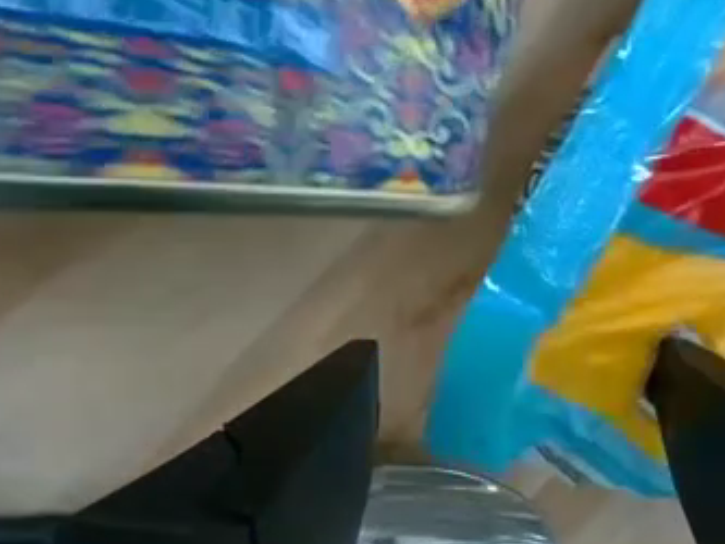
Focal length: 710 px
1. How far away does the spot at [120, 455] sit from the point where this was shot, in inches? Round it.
About 5 in
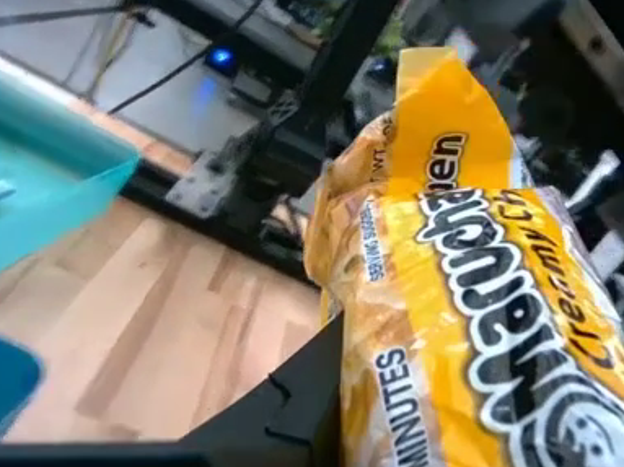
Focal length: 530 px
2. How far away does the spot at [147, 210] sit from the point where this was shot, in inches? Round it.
About 24 in
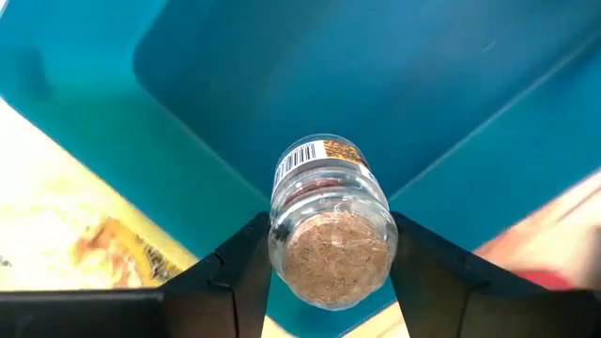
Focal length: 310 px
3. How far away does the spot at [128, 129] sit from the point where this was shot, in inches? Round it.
About 6 in
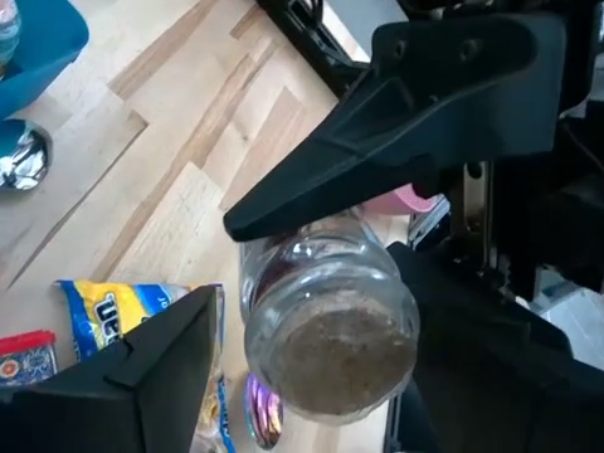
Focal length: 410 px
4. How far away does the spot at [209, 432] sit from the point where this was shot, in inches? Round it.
About 10 in
